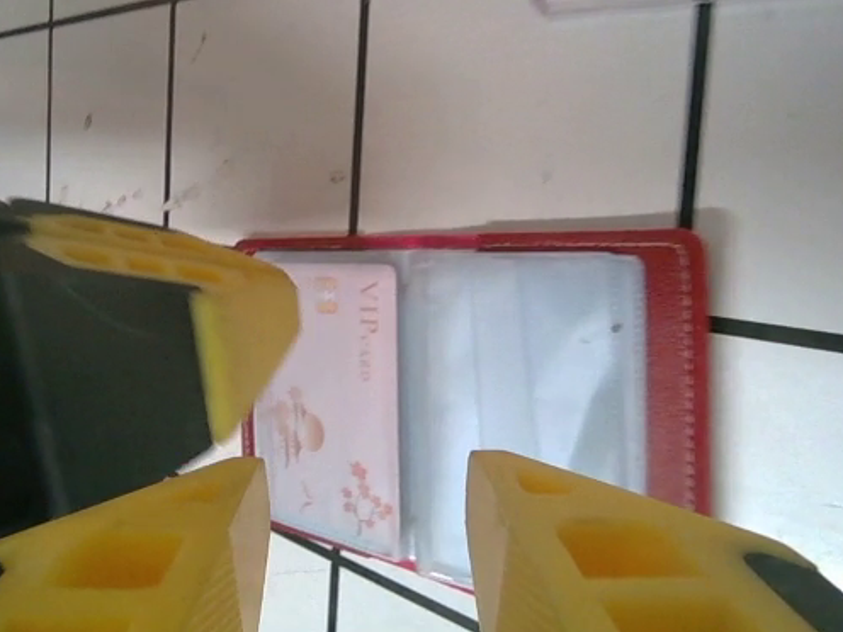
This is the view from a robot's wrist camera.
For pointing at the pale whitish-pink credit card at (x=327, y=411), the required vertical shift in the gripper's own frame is down.
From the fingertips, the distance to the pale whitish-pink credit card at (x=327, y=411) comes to 13 cm.
